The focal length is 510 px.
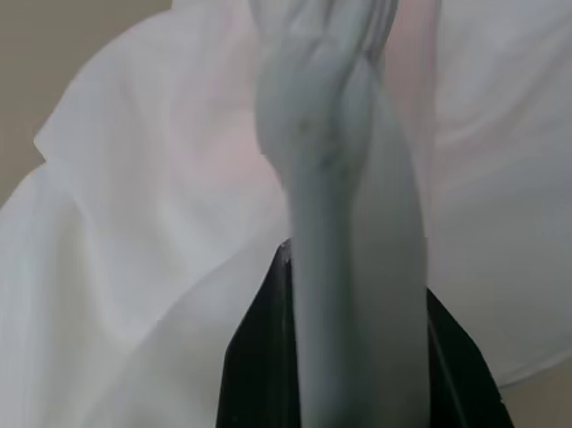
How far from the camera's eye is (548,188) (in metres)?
0.143

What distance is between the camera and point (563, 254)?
135mm

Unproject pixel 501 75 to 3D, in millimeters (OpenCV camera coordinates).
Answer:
(66, -42, 156)

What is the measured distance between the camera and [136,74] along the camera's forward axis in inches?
7.39

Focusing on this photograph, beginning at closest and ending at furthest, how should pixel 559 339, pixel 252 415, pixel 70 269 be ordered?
pixel 252 415 → pixel 559 339 → pixel 70 269

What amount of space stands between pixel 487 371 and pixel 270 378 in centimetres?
2.9

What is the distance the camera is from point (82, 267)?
0.167 m

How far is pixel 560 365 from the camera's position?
0.416 feet

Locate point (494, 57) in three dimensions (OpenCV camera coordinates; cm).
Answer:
(6.5, -4.9, 15.8)

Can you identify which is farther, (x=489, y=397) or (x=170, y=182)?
(x=170, y=182)

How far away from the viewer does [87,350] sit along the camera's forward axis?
15.5 cm

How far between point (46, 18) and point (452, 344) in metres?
0.253

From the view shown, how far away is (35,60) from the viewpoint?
0.779 feet

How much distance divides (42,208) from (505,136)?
0.156 metres

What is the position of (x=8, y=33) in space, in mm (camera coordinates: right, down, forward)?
(-140, -92, 254)

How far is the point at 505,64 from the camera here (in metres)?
0.157

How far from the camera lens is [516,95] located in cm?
15.4

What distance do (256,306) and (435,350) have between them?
0.027 m

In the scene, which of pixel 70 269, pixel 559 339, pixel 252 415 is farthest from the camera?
pixel 70 269

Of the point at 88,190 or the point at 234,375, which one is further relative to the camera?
the point at 88,190

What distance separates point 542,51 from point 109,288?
0.154 metres
